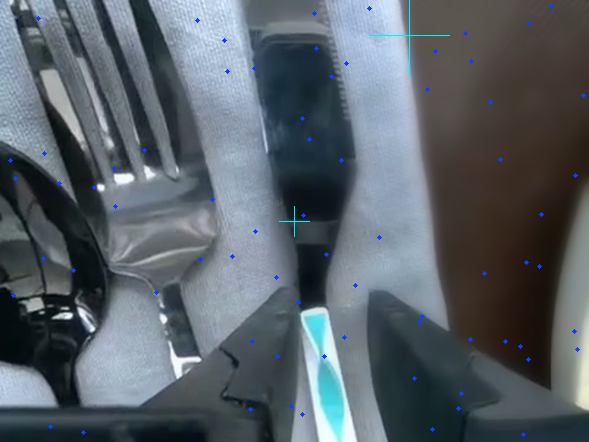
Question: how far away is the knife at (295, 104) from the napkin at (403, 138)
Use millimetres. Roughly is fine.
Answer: 25mm

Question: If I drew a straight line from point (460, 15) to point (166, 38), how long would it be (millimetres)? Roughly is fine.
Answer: 65mm

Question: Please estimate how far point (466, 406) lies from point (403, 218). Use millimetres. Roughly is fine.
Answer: 53mm

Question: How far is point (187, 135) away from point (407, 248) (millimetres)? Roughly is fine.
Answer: 55mm

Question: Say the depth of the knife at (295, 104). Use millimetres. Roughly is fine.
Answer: 97mm

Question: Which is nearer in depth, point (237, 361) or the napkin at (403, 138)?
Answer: point (237, 361)

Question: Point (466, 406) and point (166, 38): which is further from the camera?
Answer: point (166, 38)

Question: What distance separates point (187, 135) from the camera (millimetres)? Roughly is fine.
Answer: 96mm

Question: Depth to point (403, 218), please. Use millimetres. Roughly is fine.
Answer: 107mm

